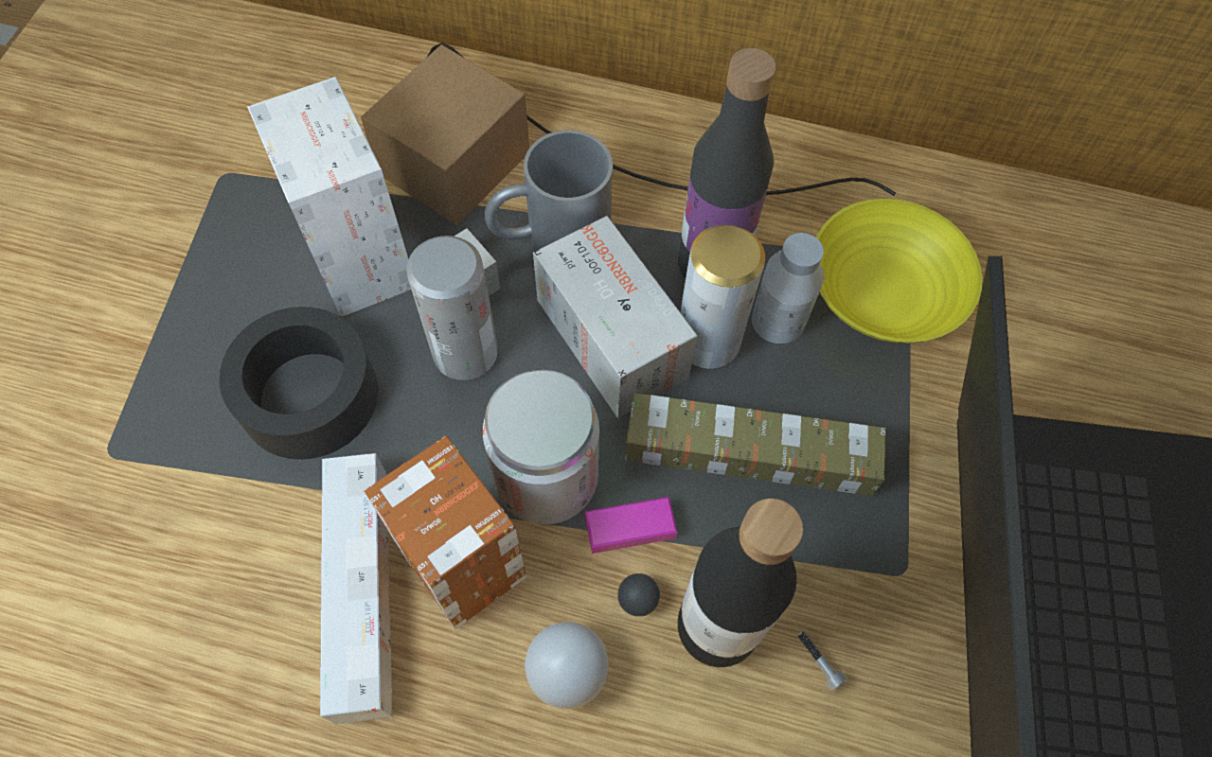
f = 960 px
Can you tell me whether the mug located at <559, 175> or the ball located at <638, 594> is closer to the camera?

the ball

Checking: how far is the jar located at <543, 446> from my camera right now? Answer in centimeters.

about 63.4 cm

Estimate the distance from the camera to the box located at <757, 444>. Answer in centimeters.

about 71.9 cm

